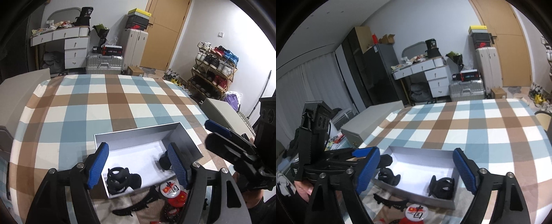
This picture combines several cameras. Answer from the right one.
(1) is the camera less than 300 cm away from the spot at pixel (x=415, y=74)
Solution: Yes
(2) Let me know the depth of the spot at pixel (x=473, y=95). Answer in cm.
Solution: Approximately 117.4 cm.
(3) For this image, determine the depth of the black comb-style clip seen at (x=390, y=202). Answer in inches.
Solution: Roughly 6.5 in.
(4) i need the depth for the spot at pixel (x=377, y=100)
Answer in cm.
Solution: 238.0 cm.
